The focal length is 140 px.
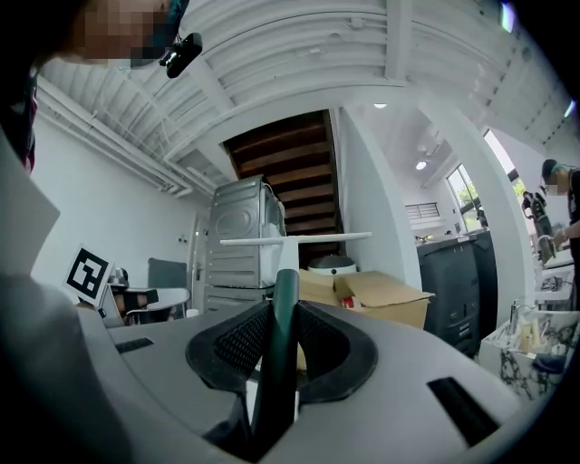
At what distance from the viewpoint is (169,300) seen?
153 mm

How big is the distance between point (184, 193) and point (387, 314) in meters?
2.656

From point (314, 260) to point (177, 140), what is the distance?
2201mm

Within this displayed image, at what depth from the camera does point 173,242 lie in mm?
1806

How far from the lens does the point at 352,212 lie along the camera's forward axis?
5.089ft

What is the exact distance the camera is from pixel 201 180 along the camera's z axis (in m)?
1.769

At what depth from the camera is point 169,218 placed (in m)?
1.789

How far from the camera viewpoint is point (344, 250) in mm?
2285

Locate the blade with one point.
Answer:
(294, 238)

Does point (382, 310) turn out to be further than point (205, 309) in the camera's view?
No

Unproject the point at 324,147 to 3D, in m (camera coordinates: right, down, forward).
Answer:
(0.408, -0.987, 1.430)

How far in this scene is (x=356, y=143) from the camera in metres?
0.971

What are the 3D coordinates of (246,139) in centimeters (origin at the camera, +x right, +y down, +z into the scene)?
(-53.5, -114.9, 147.1)

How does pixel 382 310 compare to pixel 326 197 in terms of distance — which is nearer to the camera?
pixel 382 310

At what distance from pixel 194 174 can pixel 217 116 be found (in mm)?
882

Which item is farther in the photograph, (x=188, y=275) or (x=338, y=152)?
(x=188, y=275)

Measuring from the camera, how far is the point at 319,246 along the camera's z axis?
2.514 m

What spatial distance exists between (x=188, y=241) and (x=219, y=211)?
1.665m

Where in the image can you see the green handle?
[281,335]
